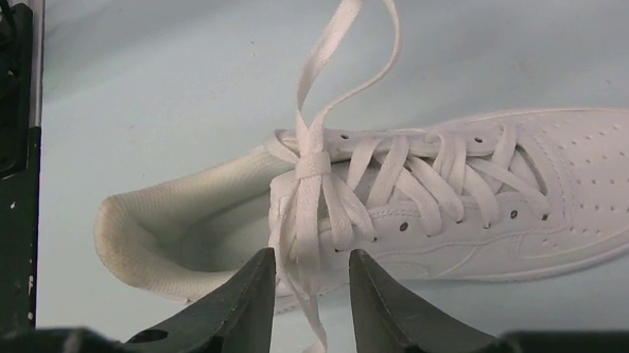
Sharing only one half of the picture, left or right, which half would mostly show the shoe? Right.
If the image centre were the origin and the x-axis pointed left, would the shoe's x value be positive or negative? Negative.
